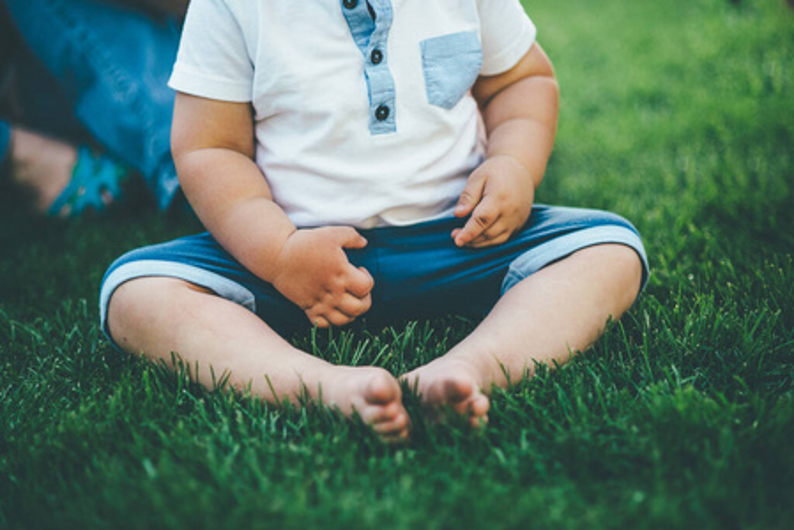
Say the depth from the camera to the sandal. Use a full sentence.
Judging by eye, the sandal is 1167 millimeters from the camera.
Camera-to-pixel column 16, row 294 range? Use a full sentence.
Seen from the camera, pixel column 16, row 294 lies at a depth of 968 millimeters.
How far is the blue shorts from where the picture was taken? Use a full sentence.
The blue shorts have a depth from the camera of 819 millimeters.
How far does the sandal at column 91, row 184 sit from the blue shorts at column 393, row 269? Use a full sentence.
The vector from the blue shorts at column 393, row 269 to the sandal at column 91, row 184 has a length of 486 millimeters.
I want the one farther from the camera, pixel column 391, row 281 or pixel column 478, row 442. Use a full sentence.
Between pixel column 478, row 442 and pixel column 391, row 281, the one that lies farther from the camera is pixel column 391, row 281.
